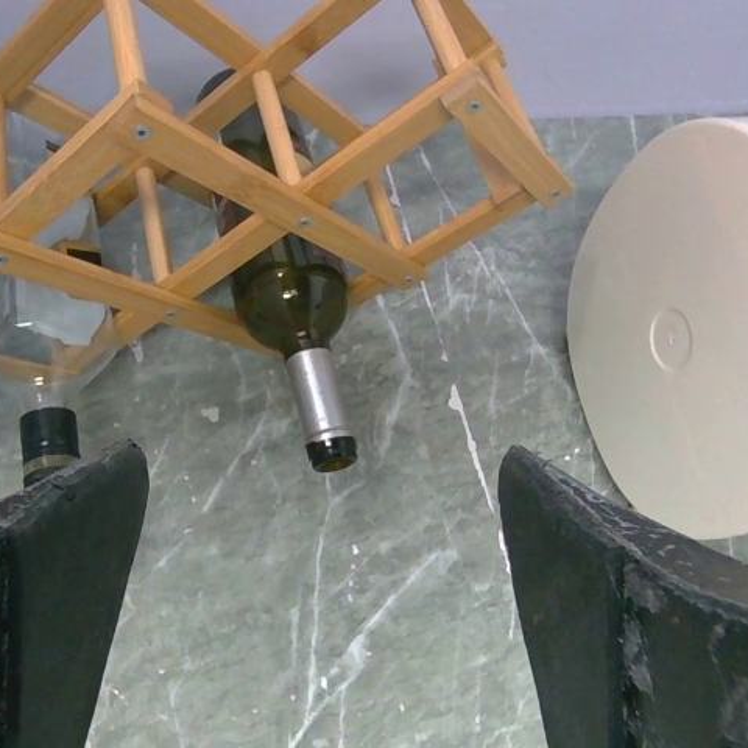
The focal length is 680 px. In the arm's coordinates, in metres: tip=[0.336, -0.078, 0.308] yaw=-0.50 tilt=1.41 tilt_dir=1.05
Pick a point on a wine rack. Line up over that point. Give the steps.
Wine rack: at (164, 147)
Going straight down, the gripper lands at: (268, 648)
Error right in the image ~ -0.066 m
Error up in the image ~ 0.170 m
Image right, in the arm's axes = (cos(yaw), sin(yaw)) = (cos(-0.50), sin(-0.50)) = (0.878, -0.479)
Image up, in the arm's axes = (-sin(yaw), cos(yaw)) = (0.479, 0.878)
Move = error right * image right + error up * image up = -0.066 * (0.878, -0.479) + 0.170 * (0.479, 0.878) = (0.023, 0.181) m
Target = tip + move = (0.336, -0.078) + (0.023, 0.181) = (0.359, 0.103) m
Distance to move = sqrt(0.023**2 + 0.181**2) = 0.182 m
Lined up to begin with (within 0.02 m)? 0.182 >= 0.02, so no
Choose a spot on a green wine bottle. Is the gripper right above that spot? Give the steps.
Green wine bottle: at (289, 287)
Going straight down, the gripper lands at: (268, 648)
Error right in the image ~ -0.005 m, after correcting for the viewing angle (in raw pixels, the point is right of the landing spot)
Error up in the image ~ 0.189 m
Image right, in the arm's axes = (cos(yaw), sin(yaw)) = (cos(-0.50), sin(-0.50)) = (0.878, -0.479)
Image up, in the arm's axes = (-sin(yaw), cos(yaw)) = (0.479, 0.878)
Move = error right * image right + error up * image up = -0.005 * (0.878, -0.479) + 0.189 * (0.479, 0.878) = (0.086, 0.168) m
Target = tip + move = (0.336, -0.078) + (0.086, 0.168) = (0.422, 0.090) m
Distance to move = sqrt(0.086**2 + 0.168**2) = 0.189 m
Lined up (within 0.02 m)? 0.189 >= 0.02, so no
